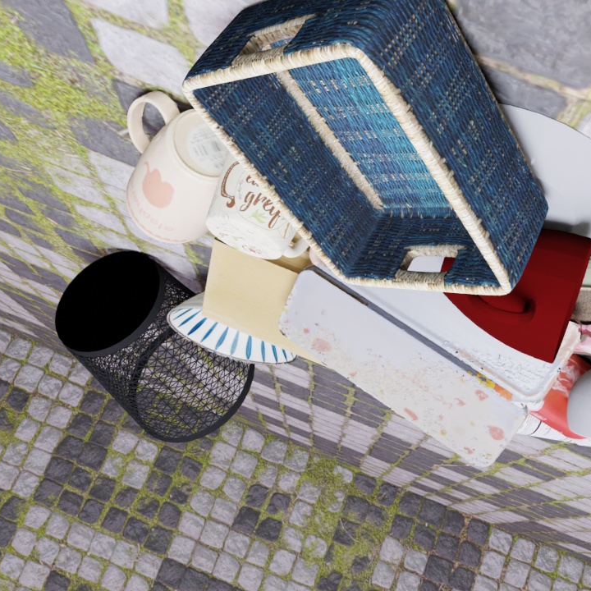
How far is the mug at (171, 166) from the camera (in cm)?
60.6
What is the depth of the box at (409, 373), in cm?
60.2
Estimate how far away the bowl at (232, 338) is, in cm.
99.1
